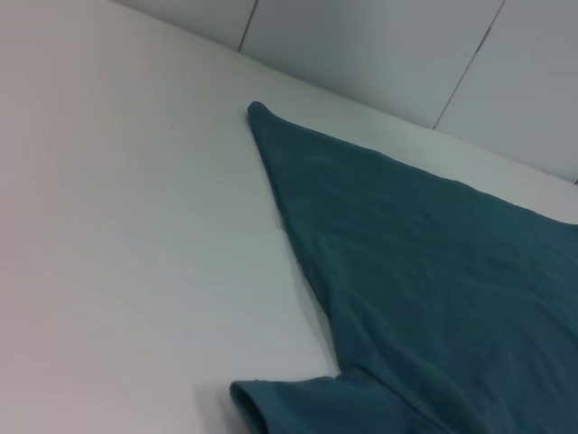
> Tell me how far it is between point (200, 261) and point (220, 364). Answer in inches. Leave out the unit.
3.2
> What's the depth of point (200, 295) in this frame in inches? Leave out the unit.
11.6
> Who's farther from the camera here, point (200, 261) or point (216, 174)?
point (216, 174)
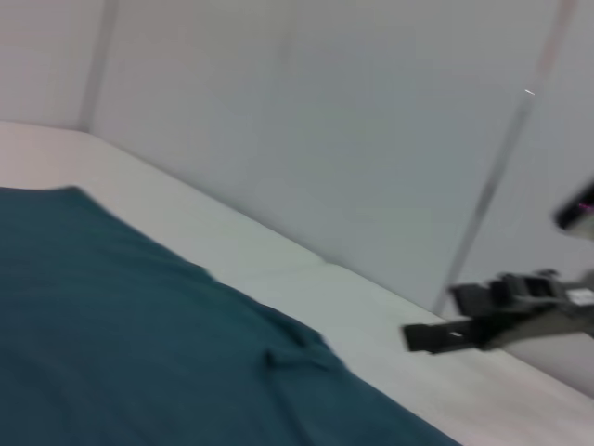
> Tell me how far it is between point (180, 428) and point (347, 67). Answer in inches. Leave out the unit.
25.5
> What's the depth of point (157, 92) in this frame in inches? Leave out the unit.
42.1
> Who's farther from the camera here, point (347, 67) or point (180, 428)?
point (347, 67)
